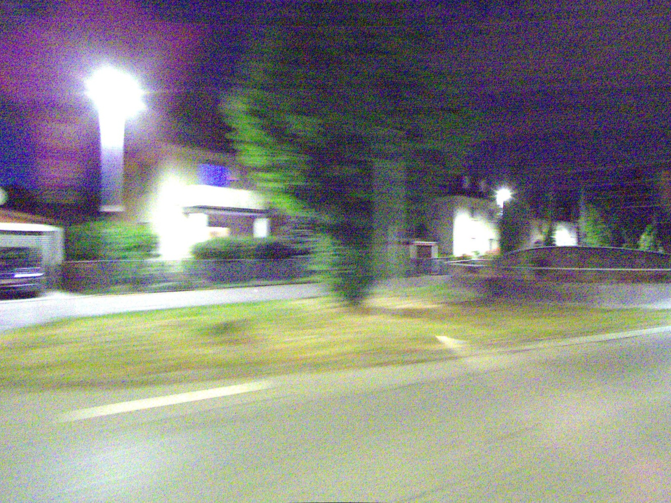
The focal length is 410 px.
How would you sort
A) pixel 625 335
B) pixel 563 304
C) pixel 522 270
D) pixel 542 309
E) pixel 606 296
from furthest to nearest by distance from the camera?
pixel 522 270
pixel 606 296
pixel 563 304
pixel 542 309
pixel 625 335

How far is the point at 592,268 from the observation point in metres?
11.7

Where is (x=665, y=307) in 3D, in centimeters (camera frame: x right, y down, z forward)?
(728, 117, 898)

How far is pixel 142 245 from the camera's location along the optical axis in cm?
1547

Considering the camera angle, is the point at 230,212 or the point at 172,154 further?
the point at 230,212

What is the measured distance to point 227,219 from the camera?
67.2 ft

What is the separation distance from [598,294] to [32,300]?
14.2 metres

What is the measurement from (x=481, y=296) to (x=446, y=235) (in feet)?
89.7

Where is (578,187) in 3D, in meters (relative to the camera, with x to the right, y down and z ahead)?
(17.08, -4.30, 28.85)

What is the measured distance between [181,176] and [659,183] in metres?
28.2

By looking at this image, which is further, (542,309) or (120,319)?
(542,309)

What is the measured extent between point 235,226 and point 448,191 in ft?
73.8

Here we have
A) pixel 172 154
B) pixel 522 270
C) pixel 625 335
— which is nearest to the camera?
pixel 625 335

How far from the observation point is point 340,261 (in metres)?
9.15

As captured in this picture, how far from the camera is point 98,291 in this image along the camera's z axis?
12.5 metres

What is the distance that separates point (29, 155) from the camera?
7188mm

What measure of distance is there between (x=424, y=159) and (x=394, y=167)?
1.06 meters

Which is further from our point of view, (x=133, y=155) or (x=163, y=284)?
(x=133, y=155)

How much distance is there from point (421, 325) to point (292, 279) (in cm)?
1138

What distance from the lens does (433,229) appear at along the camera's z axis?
38150 millimetres

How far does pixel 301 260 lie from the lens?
64.1ft

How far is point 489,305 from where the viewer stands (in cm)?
916

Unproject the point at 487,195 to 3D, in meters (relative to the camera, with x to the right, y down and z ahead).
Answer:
(15.20, -5.34, 41.14)
